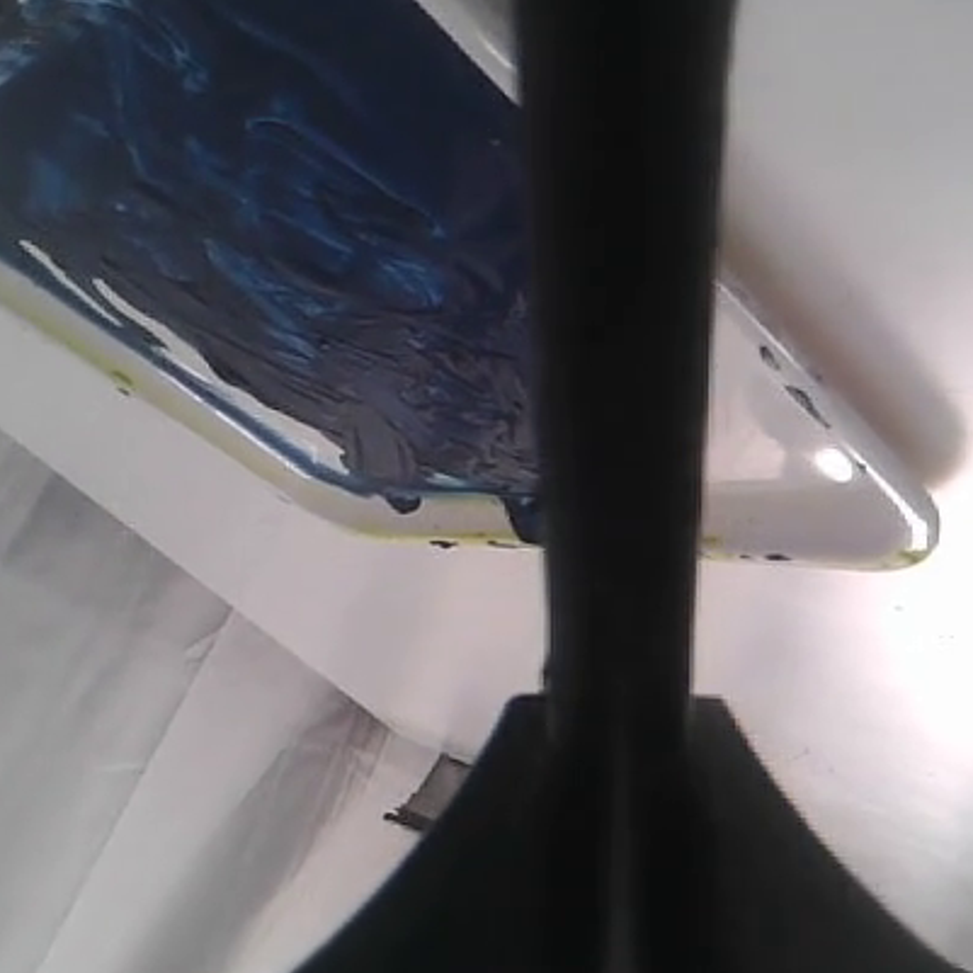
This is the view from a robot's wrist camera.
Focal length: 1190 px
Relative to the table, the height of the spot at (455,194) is zero inches.
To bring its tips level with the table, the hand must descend four inches.
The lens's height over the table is four inches.
